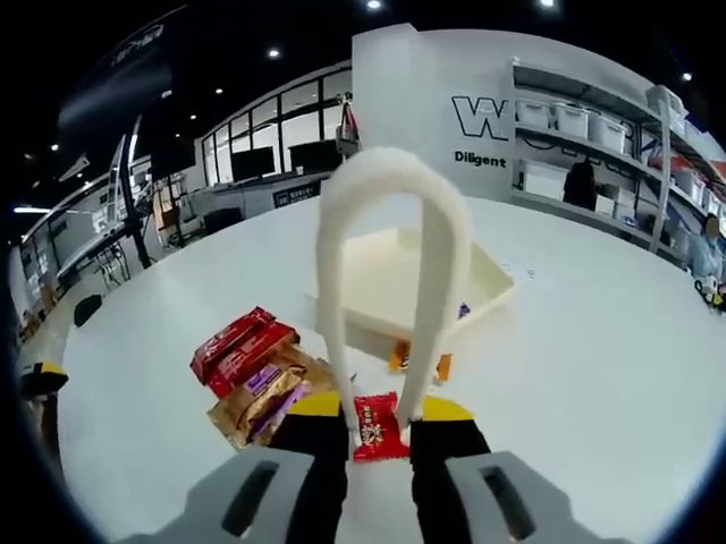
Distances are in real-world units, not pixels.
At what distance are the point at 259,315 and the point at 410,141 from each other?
3.136 meters

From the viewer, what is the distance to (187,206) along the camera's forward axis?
3386 mm

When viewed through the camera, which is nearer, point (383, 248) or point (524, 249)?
point (383, 248)

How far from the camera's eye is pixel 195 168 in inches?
156.04

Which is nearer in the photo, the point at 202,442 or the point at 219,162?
the point at 202,442

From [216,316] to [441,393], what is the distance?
0.247 meters

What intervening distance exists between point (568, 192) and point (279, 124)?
4.838m

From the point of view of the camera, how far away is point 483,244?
1.310ft

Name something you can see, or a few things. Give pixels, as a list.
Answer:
- white table [590, 374]
- red packet [376, 428]
- shallow cream tray [482, 297]

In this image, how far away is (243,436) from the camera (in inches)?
4.24

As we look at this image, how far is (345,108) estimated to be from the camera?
2.356m

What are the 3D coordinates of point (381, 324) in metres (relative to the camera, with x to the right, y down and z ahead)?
(0.004, 0.030, 0.177)

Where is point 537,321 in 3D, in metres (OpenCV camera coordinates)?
(0.172, 0.040, 0.212)

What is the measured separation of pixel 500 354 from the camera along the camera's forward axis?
180mm

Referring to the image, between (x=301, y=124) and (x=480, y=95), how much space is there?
10.127 feet

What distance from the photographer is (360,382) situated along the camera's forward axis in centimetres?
16.4

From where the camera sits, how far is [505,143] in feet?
7.327

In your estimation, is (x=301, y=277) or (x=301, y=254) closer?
(x=301, y=277)
